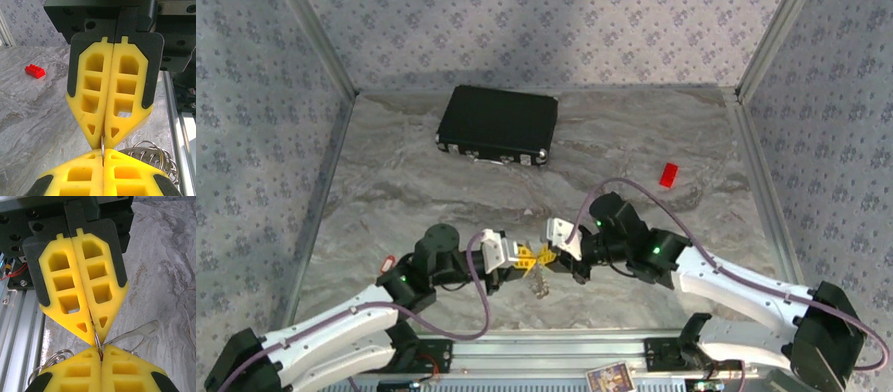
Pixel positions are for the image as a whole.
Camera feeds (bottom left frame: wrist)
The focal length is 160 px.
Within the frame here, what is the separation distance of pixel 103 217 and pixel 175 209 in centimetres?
53.1

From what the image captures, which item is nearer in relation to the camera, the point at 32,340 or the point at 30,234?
the point at 30,234

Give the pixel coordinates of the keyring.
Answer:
(97, 339)

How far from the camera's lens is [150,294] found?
0.331 meters

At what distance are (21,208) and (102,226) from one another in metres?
0.045

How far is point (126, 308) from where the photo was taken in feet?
1.024

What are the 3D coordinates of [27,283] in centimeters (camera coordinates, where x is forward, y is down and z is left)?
(33.7, -2.1, 15.0)

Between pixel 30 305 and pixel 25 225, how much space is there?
0.815 ft

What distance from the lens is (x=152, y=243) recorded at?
0.426 metres

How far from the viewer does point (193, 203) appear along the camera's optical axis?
0.550m

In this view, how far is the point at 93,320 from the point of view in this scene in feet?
0.294

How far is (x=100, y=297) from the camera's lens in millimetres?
100

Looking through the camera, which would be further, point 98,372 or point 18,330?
point 18,330

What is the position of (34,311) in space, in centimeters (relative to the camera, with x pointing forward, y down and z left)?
(31.2, 3.3, 12.4)

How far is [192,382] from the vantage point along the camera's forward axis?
0.779 feet

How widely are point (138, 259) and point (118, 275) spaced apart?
0.321 metres

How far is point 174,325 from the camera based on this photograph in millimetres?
291

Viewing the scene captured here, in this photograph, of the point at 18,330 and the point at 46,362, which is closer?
the point at 46,362
